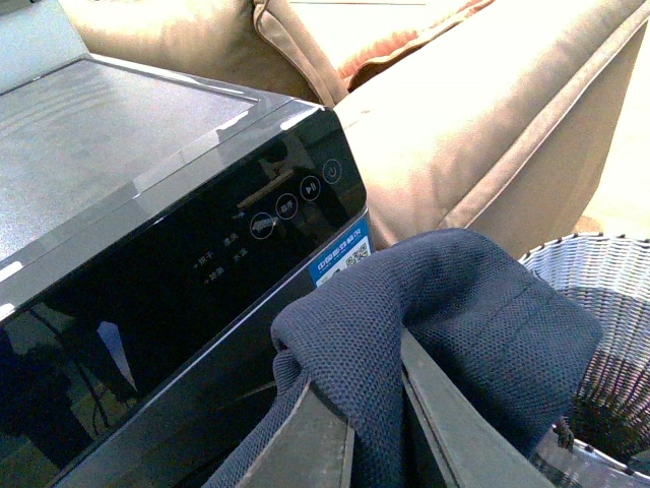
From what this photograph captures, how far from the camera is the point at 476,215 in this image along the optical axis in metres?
0.521

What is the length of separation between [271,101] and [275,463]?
307 mm

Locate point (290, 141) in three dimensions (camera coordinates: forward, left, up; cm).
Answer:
(28.1, 2.3, 7.5)

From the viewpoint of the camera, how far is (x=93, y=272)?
0.212 m

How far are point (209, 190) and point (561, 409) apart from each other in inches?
8.37

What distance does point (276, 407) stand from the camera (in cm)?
7.8

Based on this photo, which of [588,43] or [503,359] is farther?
[588,43]

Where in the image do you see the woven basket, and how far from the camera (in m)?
[599, 296], 0.755 m

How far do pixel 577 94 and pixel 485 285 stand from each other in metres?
0.703

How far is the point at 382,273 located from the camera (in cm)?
9.3

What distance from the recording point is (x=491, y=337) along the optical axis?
97mm

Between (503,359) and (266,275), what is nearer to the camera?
(503,359)

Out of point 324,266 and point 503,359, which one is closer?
point 503,359

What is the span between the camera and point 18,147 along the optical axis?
0.382m

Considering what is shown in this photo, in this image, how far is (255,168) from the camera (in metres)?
0.266

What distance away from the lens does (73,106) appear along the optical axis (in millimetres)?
444

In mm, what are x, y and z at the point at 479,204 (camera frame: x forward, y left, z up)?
(523, -201, 59)

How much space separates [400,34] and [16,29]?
2.426 feet
